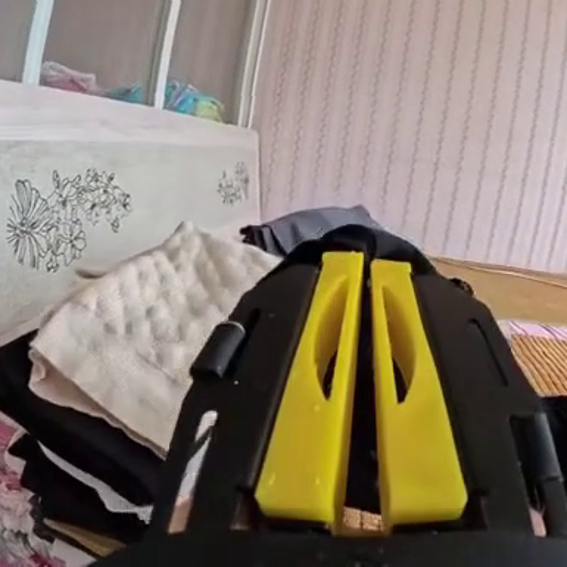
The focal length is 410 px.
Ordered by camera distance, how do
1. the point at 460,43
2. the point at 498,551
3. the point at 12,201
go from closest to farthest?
1. the point at 498,551
2. the point at 12,201
3. the point at 460,43

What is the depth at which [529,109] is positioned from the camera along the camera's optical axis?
83.05 inches

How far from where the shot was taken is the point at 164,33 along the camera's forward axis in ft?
4.284

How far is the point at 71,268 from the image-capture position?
33.46 inches

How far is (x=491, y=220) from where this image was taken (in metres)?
2.356

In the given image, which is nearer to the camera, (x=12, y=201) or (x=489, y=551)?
(x=489, y=551)

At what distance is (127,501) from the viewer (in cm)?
33.7

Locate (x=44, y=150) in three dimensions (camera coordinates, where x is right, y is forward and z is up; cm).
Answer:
(-50.2, 77.0, 25.5)

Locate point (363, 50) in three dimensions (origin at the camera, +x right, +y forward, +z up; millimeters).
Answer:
(442, 2283, 1436)

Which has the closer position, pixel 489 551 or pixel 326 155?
pixel 489 551

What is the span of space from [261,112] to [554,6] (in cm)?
205.4

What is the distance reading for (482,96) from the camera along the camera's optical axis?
2.168 m

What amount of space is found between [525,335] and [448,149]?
56.49 inches

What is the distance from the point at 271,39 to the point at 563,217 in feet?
7.320

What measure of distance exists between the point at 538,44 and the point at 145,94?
7.543ft

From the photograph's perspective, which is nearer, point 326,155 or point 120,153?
point 120,153

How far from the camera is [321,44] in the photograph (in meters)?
2.336

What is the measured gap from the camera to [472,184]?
2.332 m

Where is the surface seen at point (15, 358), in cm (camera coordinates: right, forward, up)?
(-27.0, 37.4, -7.6)

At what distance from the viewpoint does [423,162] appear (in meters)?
2.376

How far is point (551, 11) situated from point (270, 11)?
1.832 meters

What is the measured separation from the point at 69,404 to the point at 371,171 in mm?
2384

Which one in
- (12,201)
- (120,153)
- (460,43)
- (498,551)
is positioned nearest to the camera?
(498,551)
